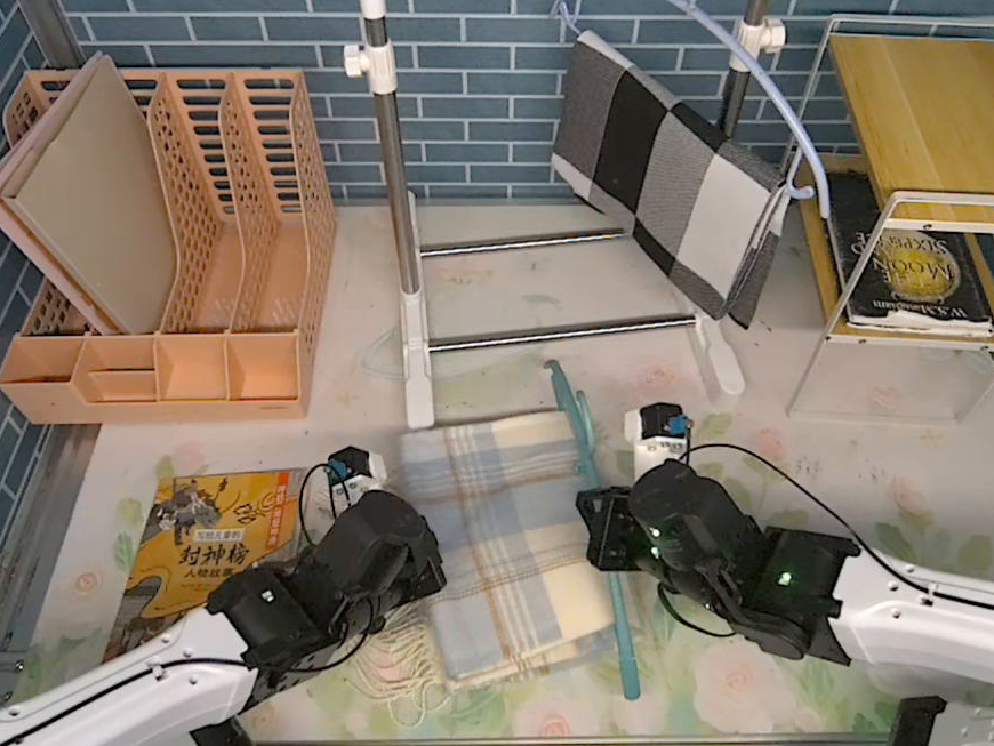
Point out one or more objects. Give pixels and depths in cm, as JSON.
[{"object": "beige flat board", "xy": [101, 211], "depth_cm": 101.8}, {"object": "orange plastic file organizer", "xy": [249, 259], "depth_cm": 105.6}]
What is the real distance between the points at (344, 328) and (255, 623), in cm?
52.5
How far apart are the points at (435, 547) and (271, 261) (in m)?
0.498
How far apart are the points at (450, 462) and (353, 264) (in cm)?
37.2
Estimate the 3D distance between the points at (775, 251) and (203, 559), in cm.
68.6
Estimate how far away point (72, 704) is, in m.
0.489
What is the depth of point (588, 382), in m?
1.045
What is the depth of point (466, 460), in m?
0.903
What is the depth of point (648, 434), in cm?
74.2
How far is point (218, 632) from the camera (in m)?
0.572
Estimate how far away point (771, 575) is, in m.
0.613
